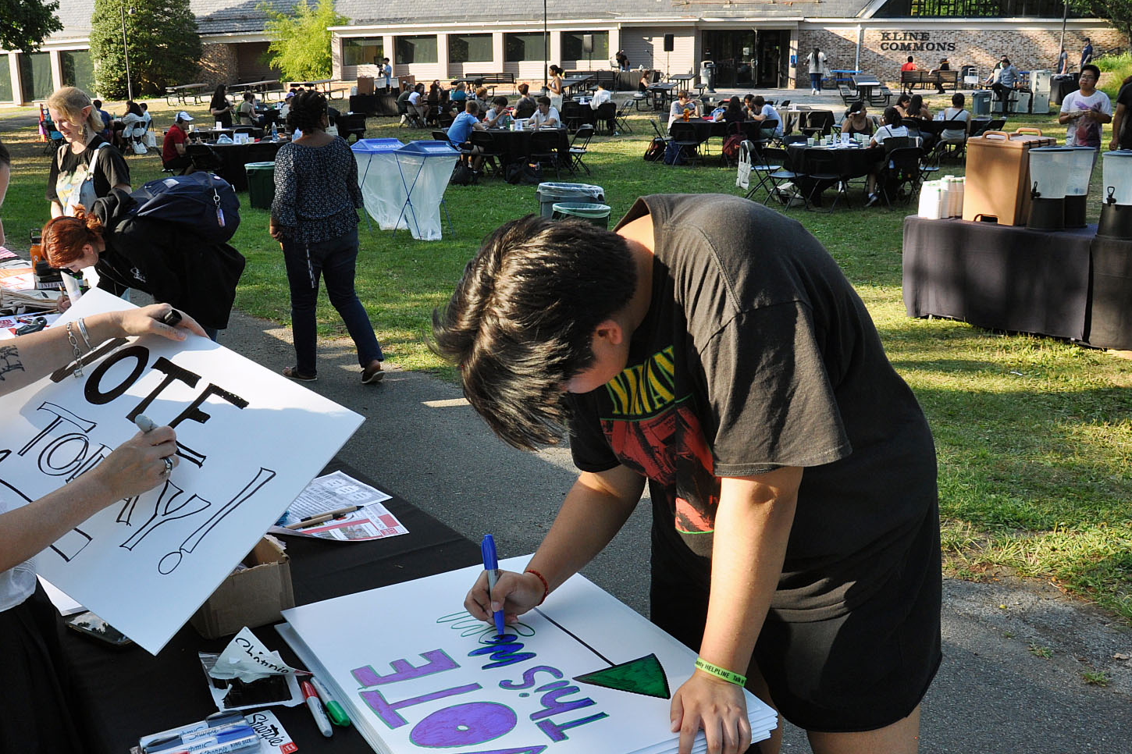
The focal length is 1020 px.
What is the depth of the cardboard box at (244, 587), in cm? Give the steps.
Opposite edges: (283, 545), (202, 636)
Physical span across the view ≈ 21.0 cm
Span in pixels = √((283 − 202)² + (636 − 545)²) = 122 px
Depth = focal length × physical span ÷ span in pixels = 1020 × 21.0 ÷ 122 = 175.6 cm
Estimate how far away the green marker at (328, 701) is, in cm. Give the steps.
Opposite edges: (313, 674), (345, 727)
Physical span across the view ≈ 9.1 cm
Span in pixels = √((345 − 313)² + (727 − 674)²) = 62 px
Depth = focal length × physical span ÷ span in pixels = 1020 × 9.1 ÷ 62 = 149.7 cm
